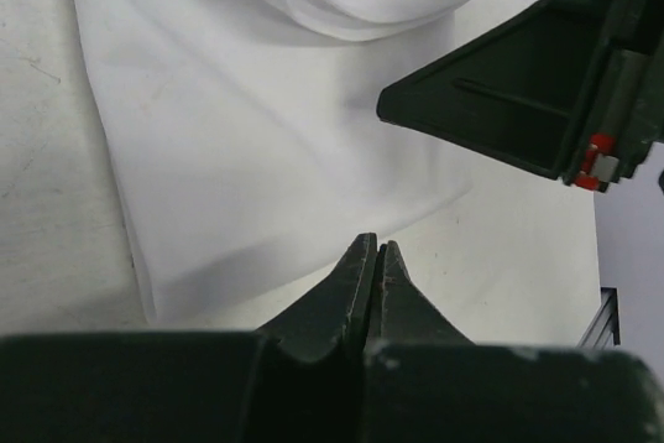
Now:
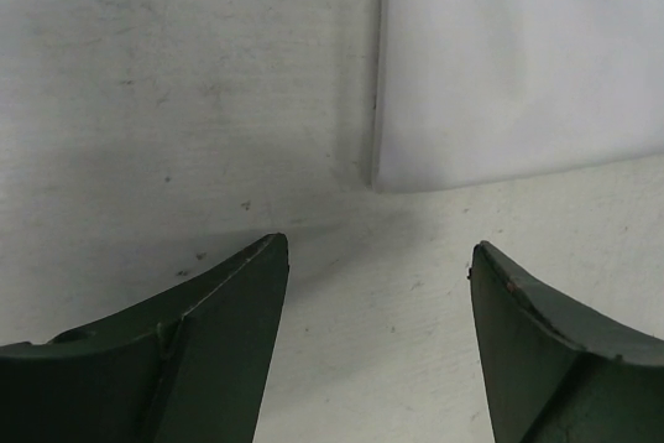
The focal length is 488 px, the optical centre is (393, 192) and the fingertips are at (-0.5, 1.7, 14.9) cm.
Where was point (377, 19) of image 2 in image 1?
[113, 190]
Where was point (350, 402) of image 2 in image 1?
out of view
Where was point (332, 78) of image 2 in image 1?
[80, 253]
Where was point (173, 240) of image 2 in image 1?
out of view
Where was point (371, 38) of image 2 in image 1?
[112, 209]
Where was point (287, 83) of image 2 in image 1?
[29, 271]
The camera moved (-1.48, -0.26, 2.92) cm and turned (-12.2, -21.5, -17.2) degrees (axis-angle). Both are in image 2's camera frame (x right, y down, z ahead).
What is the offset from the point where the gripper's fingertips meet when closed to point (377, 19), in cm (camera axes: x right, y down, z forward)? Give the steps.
Match in image 1: (113, 190)
Lens distortion: small, but the shift is too small to rely on once the turn is undone
Depth ≈ 14.3 cm
Right of the camera = (x - centre x) · depth / focal length = (377 - 393) · 14.3 / 488 = -0.5 cm
Down from the camera = (y - centre y) · depth / focal length = (19 - 192) · 14.3 / 488 = -5.1 cm
From the fingertips = (right, down, depth) - fingertips = (-0.5, -5.1, 14.3) - (-0.5, 1.7, 14.9) = (0.0, -6.8, -0.6) cm
Between the fingers? no
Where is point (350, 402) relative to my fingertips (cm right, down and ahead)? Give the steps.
Match in image 1: out of view, so can't triangulate
Depth ≈ 18.8 cm
Right of the camera = (x - centre x) · depth / focal length = (350 - 393) · 18.8 / 488 = -1.7 cm
Down from the camera = (y - centre y) · depth / focal length = (402 - 192) · 18.8 / 488 = 8.1 cm
From the fingertips = (right, down, depth) - fingertips = (-1.7, 8.1, 18.8) - (-0.5, 1.7, 14.9) = (-1.2, 6.4, 3.9) cm
Between the fingers? no
